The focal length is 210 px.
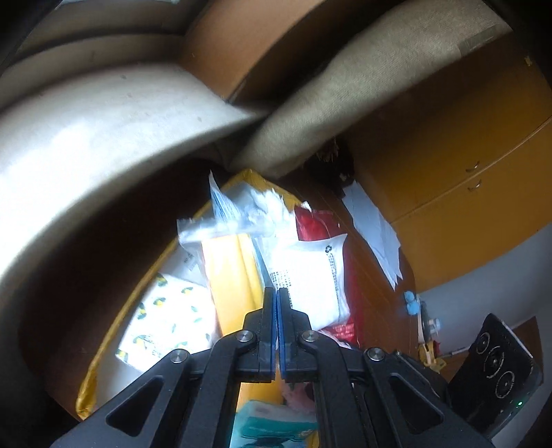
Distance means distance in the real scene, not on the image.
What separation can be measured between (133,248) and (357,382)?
7.35 inches

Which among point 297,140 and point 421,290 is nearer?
point 297,140

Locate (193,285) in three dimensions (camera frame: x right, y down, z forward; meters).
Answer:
(-0.056, 0.034, 0.140)

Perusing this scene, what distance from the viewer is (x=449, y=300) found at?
139.8 centimetres

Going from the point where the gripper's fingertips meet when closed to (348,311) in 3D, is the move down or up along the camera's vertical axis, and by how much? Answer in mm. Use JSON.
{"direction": "down", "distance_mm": 25}

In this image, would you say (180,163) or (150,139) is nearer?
(150,139)

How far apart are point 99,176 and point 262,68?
0.535ft

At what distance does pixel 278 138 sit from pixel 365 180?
0.536m

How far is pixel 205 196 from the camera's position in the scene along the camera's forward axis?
0.233 m

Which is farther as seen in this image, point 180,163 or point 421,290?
point 421,290

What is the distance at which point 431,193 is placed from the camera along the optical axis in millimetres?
564

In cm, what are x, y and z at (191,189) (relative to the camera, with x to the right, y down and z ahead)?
(-9.1, -5.4, 22.4)

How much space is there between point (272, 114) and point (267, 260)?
0.581 ft

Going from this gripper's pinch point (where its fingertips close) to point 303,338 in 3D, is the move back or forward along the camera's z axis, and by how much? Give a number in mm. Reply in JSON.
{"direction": "back", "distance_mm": 52}

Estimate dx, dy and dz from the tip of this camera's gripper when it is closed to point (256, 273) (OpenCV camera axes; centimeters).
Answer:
(-1.0, -1.3, 0.2)

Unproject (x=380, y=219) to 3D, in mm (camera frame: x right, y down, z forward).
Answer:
(354, -62, 631)

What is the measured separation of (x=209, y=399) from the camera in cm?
4.6

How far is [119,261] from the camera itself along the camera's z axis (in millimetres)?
144

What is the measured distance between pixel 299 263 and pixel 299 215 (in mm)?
41

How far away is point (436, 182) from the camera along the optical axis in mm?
533

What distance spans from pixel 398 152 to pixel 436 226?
31.8 cm

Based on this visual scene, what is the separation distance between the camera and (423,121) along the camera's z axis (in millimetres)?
445

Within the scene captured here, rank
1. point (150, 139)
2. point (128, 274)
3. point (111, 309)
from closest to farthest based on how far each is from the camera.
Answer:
point (150, 139)
point (111, 309)
point (128, 274)

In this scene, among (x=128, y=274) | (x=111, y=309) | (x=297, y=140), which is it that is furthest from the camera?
(x=297, y=140)

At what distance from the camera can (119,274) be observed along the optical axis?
0.140 metres

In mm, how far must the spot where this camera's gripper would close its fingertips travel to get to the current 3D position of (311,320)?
37

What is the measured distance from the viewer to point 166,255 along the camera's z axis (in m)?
0.144
